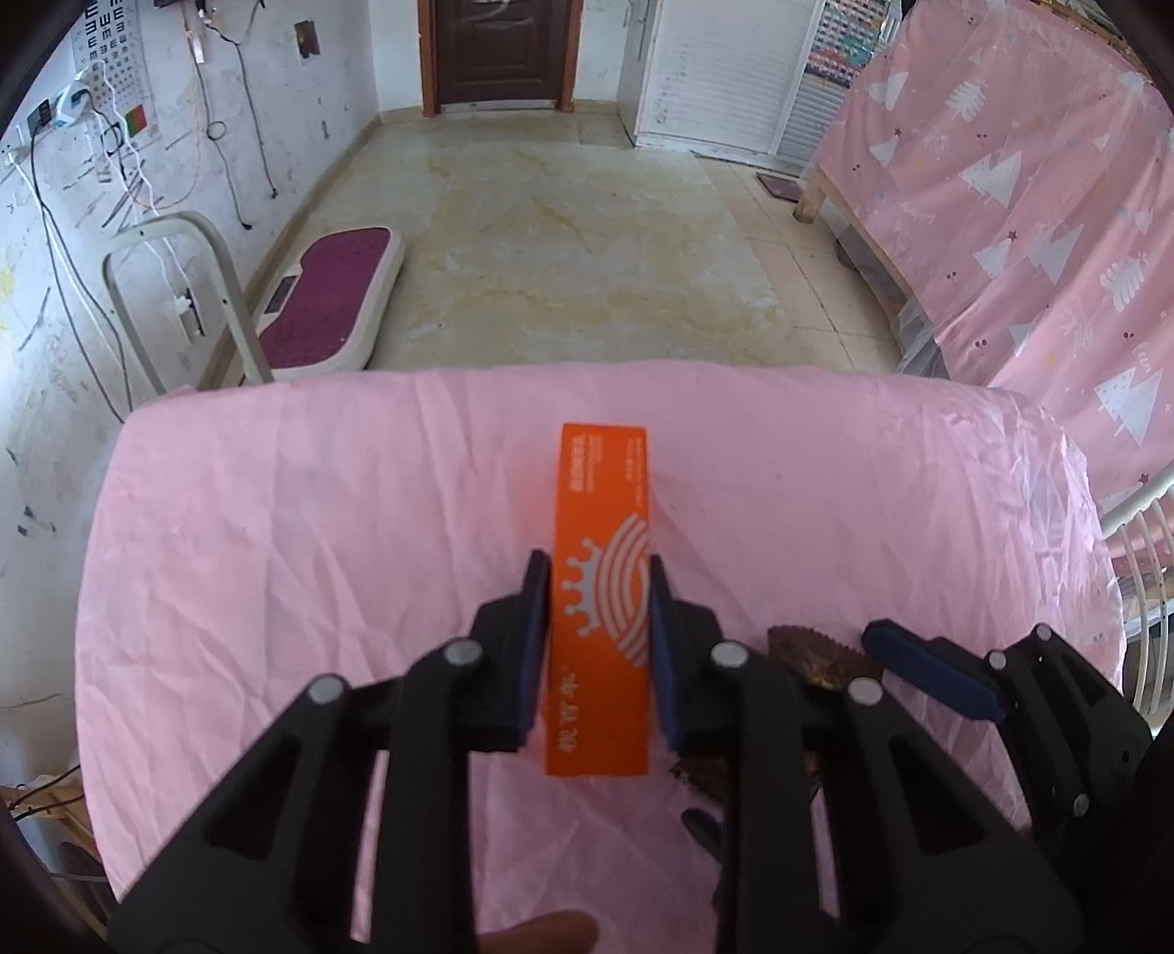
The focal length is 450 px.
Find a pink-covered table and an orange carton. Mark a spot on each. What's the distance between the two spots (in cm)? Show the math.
Pink-covered table: pixel (294, 551), depth: about 11.7 cm
Orange carton: pixel (604, 485), depth: about 11.6 cm
Difference across the image: about 9.8 cm
Depth difference = 11.7 - 11.6 = 0.1 cm
Total distance = sqrt(difference across the image^2 + depth difference^2) = sqrt(9.8^2 + 0.1^2) = 9.8 cm
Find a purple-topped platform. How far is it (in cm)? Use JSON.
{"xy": [323, 301], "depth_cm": 100.2}
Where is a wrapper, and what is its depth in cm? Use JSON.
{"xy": [808, 646], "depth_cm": 11.1}
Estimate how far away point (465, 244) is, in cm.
136.1
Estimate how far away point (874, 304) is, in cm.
147.5
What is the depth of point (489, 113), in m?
2.029
